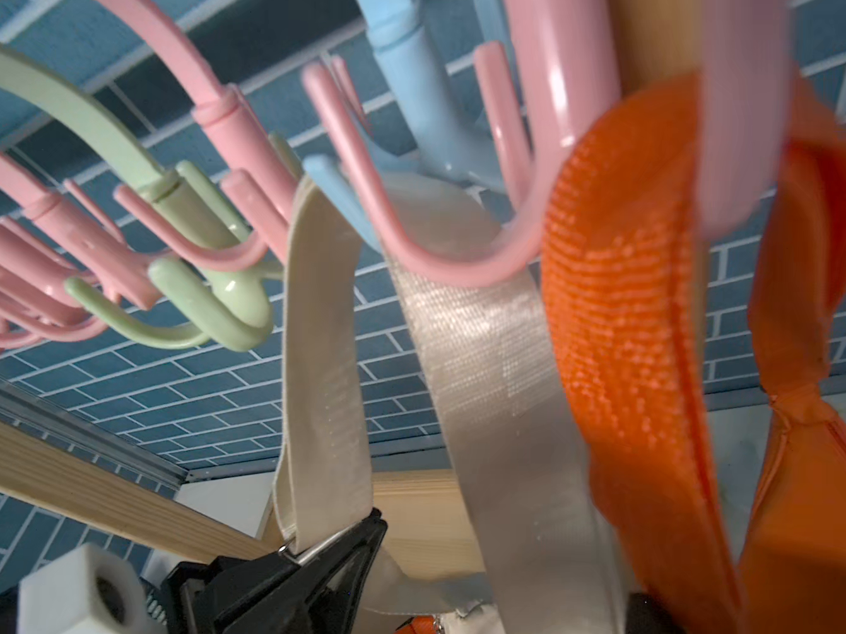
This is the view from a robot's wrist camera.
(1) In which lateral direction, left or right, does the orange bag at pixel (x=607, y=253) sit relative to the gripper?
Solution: Right
